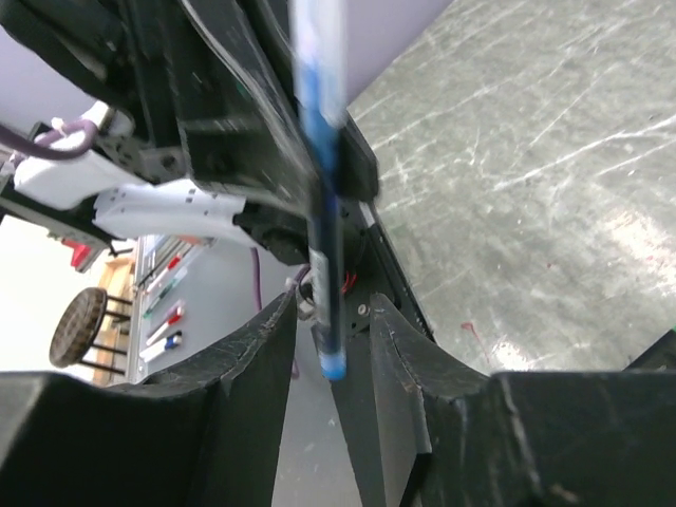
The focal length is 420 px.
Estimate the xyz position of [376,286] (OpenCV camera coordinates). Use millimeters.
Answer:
(32, 37, 436)

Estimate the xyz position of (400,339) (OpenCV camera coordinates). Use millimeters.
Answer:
(13, 21, 99)

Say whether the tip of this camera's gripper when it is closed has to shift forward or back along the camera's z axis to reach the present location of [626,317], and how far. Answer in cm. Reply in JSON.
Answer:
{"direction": "forward", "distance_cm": 13.3}

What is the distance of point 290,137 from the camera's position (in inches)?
4.55

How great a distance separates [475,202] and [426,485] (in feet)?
1.219

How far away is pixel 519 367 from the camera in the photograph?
31.7 cm

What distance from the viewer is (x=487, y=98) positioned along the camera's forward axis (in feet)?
1.476

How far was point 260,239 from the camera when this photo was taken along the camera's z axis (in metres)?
0.390

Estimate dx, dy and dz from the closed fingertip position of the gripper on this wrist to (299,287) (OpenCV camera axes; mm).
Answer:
(-53, 27, 371)

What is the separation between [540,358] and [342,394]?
191mm

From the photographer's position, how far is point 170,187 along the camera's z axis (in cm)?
42.4

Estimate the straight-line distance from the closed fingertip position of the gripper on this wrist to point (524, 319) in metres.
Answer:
0.235

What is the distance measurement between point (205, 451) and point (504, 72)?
488 mm

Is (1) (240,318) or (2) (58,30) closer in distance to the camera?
(2) (58,30)

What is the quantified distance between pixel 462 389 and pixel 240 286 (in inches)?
23.12

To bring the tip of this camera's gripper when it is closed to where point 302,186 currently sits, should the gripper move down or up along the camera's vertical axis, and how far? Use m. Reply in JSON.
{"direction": "up", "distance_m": 0.037}

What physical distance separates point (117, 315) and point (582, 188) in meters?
1.738

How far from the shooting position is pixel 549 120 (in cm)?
38.6

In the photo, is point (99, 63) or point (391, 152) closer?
point (99, 63)

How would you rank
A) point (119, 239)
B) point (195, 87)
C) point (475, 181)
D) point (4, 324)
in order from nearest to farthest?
1. point (195, 87)
2. point (475, 181)
3. point (119, 239)
4. point (4, 324)

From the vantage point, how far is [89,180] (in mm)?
361

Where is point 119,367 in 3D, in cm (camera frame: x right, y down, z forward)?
(-99.5, 50.8, 180.8)

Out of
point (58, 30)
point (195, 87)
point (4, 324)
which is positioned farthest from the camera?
point (4, 324)

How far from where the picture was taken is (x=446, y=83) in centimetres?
50.5

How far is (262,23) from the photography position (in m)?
0.133

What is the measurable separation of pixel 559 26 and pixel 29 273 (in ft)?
9.074

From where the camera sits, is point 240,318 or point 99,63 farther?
point 240,318
